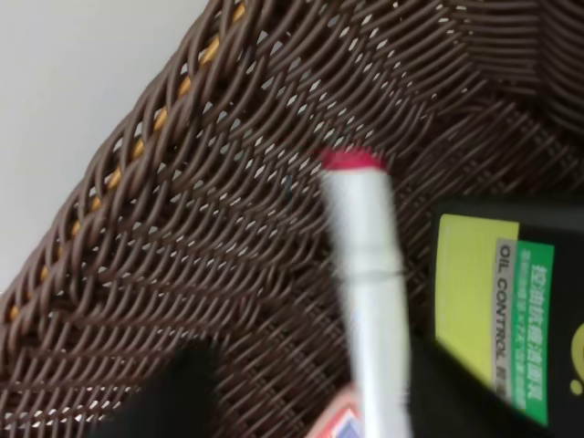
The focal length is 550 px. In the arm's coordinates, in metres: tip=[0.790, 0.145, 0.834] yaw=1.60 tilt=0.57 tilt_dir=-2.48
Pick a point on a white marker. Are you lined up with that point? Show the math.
White marker: pixel (365, 275)
Where the gripper would land: (369, 325)
Gap right in the image ≈ -0.002 m
Gap up in the image ≈ 0.016 m
Image right, in the arm's axes = (cos(yaw), sin(yaw)) = (cos(1.60), sin(1.60)) = (-0.029, 1.000)
Image up, in the arm's axes = (-sin(yaw), cos(yaw)) = (-1.000, -0.029)
Move = gap right · image right + gap up · image up = -0.002 · (-0.029, 1.000) + 0.016 · (-1.000, -0.029) = (-0.016, -0.002) m
Target = tip + move = (0.790, 0.145) + (-0.016, -0.002) = (0.774, 0.143) m
Distance to move = √((-0.016)² + (-0.002)²) = 0.016 m
Lined up (within 0.02 m)? 0.016 < 0.02, so yes
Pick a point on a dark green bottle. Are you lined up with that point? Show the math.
Dark green bottle: pixel (511, 329)
Where the gripper would land: (369, 325)
Gap right in the image ≈ 0.041 m
Gap up in the image ≈ 0.005 m
Image right, in the arm's axes = (cos(yaw), sin(yaw)) = (cos(1.60), sin(1.60)) = (-0.029, 1.000)
Image up, in the arm's axes = (-sin(yaw), cos(yaw)) = (-1.000, -0.029)
Move = gap right · image right + gap up · image up = 0.041 · (-0.029, 1.000) + 0.005 · (-1.000, -0.029) = (-0.006, 0.041) m
Target = tip + move = (0.790, 0.145) + (-0.006, 0.041) = (0.784, 0.186) m
Distance to move = √((-0.006)² + 0.041²) = 0.041 m
Lined up (within 0.02 m)? 0.041 ≥ 0.02, so no
